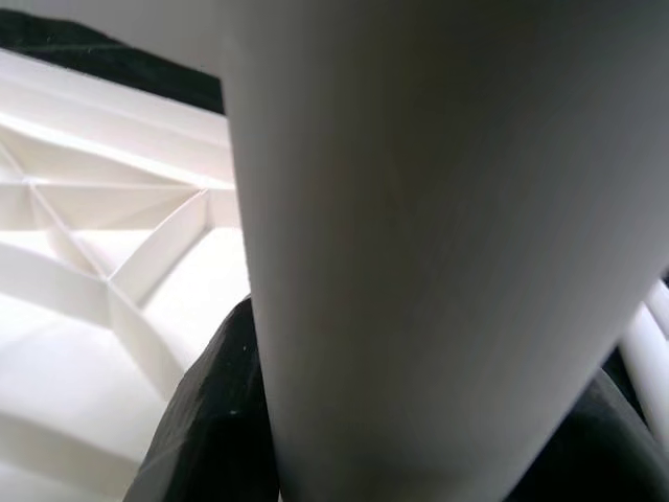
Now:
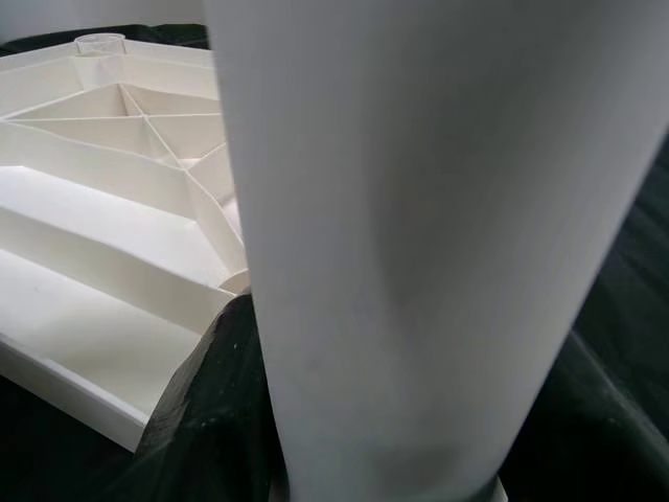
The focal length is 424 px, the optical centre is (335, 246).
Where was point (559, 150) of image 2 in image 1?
out of view
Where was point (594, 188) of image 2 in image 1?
out of view
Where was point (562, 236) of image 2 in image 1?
out of view
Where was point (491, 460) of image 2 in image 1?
out of view
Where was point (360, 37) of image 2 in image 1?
out of view
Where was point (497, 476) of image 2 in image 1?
out of view
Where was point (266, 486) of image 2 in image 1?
on the gripper
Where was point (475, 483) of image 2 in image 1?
out of view
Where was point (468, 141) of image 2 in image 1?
out of view
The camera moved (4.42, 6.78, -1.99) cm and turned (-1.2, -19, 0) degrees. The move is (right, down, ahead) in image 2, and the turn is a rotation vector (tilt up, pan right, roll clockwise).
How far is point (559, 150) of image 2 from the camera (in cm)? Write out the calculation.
Match in image 1: out of view, so can't triangulate
Depth by eye ≈ 4.7 cm
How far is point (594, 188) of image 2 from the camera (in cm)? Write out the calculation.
Match in image 1: out of view, so can't triangulate
Depth by eye ≈ 5.0 cm
